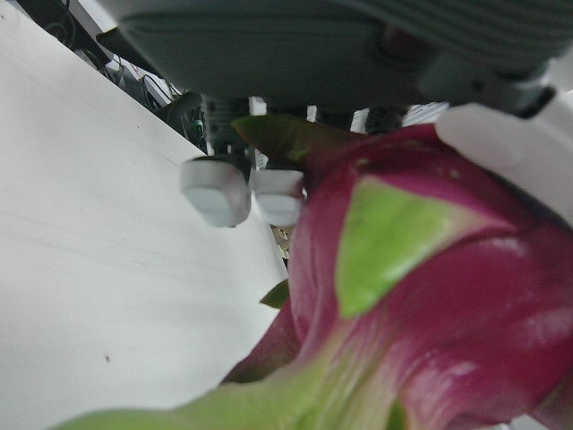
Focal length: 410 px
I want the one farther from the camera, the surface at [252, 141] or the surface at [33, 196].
the surface at [33, 196]
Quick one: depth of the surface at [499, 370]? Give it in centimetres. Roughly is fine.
8 cm
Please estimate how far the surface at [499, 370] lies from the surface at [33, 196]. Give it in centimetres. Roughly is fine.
52 cm
